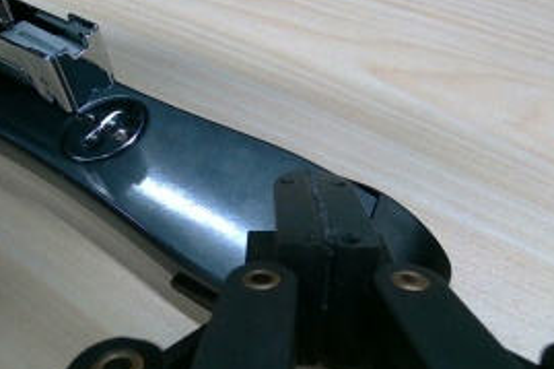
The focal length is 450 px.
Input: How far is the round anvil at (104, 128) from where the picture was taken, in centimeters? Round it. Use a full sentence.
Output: In this image, the depth of the round anvil at (104, 128) is roughly 13 centimeters.
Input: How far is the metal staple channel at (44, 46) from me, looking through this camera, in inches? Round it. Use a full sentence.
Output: From the lens, the metal staple channel at (44, 46) is about 5 inches away.
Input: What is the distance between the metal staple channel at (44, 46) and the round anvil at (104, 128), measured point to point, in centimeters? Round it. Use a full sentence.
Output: The real-world distance between the metal staple channel at (44, 46) and the round anvil at (104, 128) is approximately 3 centimeters.
